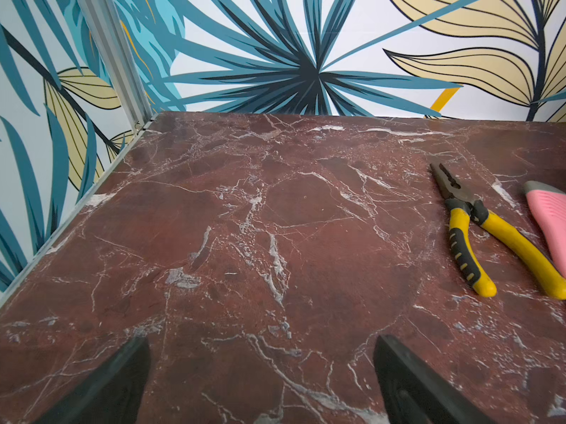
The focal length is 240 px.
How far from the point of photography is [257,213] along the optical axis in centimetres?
25.2

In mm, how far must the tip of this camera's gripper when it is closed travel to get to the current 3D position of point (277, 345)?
86

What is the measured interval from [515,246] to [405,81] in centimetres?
27.4

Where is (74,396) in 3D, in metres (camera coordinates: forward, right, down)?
(0.058, -0.056, 0.046)

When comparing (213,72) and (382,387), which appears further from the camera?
(213,72)

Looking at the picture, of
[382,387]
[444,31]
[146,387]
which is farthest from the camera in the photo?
[444,31]

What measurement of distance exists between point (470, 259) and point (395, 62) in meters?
0.30

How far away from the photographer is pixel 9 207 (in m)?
0.23

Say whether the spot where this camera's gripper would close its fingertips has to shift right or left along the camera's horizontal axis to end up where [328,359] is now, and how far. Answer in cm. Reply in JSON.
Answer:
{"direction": "right", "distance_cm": 4.0}

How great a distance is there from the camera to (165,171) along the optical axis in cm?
29.2

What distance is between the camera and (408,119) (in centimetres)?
39.2

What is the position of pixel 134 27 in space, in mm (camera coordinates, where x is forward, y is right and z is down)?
(339, -227, -263)

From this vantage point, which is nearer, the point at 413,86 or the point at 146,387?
the point at 146,387

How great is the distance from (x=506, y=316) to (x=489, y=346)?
32 millimetres

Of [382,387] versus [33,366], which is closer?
[382,387]

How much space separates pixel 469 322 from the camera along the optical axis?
0.19 meters

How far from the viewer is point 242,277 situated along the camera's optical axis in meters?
0.20

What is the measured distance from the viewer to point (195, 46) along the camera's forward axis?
35.7cm

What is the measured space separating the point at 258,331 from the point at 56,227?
1.005 ft

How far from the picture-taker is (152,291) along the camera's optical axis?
0.625 ft

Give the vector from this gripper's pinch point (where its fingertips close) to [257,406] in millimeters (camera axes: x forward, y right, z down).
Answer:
(53, -8, 64)

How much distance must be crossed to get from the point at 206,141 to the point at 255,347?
10.61 inches

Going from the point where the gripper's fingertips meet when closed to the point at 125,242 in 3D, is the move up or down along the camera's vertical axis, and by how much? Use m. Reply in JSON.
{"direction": "up", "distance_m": 0.021}

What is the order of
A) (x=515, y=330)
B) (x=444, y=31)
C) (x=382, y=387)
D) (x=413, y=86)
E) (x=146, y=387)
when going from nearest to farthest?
1. (x=382, y=387)
2. (x=146, y=387)
3. (x=515, y=330)
4. (x=444, y=31)
5. (x=413, y=86)

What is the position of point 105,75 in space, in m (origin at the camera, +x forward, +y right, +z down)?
(0.355, -0.286, -0.205)

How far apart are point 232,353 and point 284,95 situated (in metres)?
0.37

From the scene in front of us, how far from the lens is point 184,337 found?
170mm
